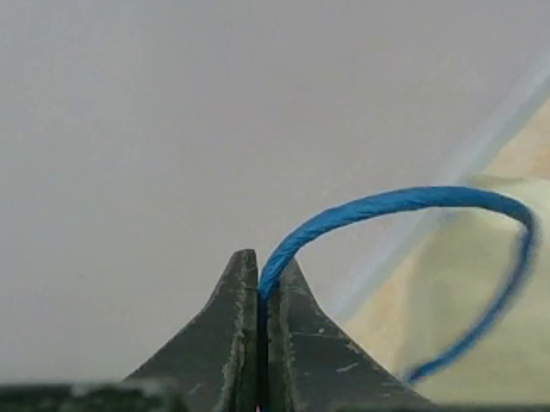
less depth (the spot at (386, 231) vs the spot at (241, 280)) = spot at (241, 280)
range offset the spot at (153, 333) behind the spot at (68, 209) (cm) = 8.9
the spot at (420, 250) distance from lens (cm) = 64.1
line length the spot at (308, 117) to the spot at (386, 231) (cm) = 15.6
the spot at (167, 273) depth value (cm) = 57.9
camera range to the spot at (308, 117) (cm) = 57.9
